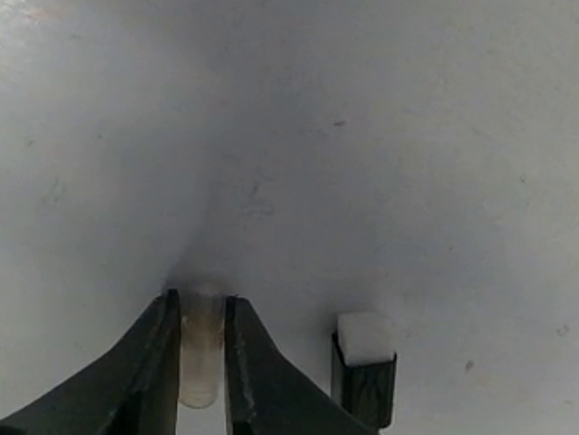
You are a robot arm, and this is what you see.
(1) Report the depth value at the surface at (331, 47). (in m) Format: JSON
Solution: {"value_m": 0.122}
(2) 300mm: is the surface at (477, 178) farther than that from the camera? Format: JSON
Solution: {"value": false}
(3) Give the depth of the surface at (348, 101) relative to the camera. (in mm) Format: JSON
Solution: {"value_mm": 128}
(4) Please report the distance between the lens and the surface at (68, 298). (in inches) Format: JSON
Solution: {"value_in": 5.6}
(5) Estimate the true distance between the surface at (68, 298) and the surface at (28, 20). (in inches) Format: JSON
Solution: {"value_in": 2.4}
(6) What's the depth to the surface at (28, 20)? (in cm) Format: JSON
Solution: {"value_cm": 10.9}
